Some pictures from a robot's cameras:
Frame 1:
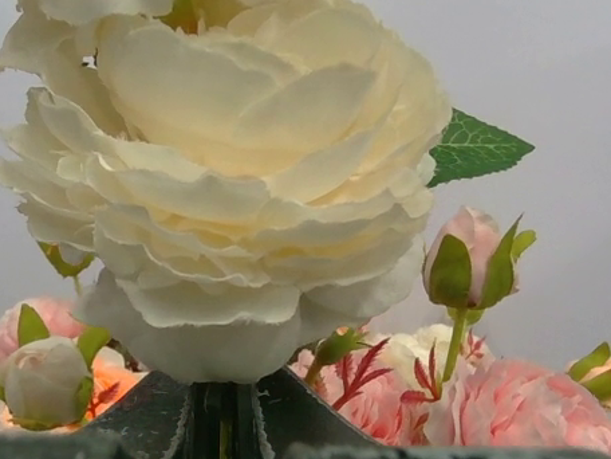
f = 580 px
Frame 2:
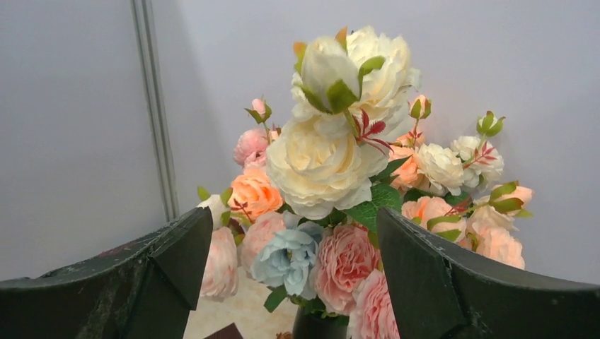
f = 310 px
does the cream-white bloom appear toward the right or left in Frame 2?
right

